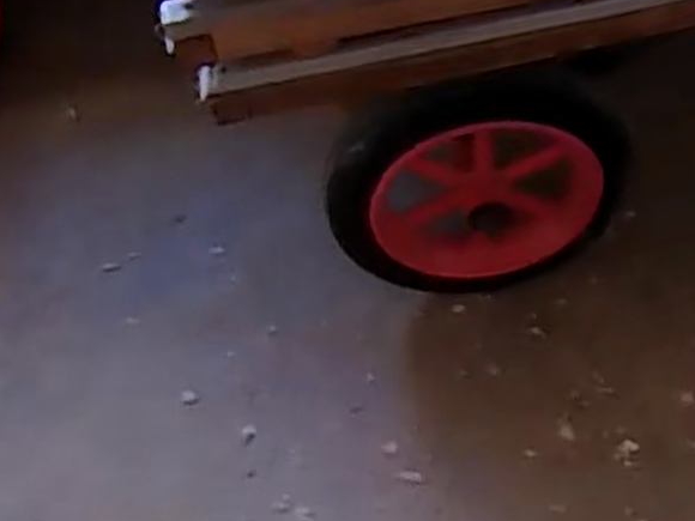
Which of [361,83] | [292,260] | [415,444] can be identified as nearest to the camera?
[361,83]

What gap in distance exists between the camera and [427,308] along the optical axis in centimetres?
94.9

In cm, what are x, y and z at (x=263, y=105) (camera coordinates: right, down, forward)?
(-5.6, -10.7, 64.3)

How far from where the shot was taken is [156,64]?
140.1cm

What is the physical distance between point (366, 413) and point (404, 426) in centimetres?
4.1

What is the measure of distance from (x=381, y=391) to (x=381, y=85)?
1.225 ft

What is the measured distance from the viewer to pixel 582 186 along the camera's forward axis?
2.726 ft

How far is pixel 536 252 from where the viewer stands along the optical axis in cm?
87.5

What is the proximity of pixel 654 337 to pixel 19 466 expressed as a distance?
2.032 feet

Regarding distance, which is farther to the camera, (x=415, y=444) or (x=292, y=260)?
(x=292, y=260)

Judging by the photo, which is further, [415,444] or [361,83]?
[415,444]

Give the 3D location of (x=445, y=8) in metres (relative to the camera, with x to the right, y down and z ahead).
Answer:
(0.064, -0.164, 0.589)

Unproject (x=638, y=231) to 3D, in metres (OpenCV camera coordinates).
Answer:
(0.310, -0.030, 0.956)

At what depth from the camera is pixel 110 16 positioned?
1.42 metres

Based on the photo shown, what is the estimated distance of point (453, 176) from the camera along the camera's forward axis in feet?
2.75

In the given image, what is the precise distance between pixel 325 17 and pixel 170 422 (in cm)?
49.3

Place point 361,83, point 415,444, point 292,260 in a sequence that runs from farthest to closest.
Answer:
1. point 292,260
2. point 415,444
3. point 361,83

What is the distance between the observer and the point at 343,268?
3.276ft

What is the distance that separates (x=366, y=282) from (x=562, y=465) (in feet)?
0.93

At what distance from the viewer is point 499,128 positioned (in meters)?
0.76

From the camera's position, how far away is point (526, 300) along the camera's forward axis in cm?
94.0

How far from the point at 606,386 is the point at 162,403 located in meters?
0.43
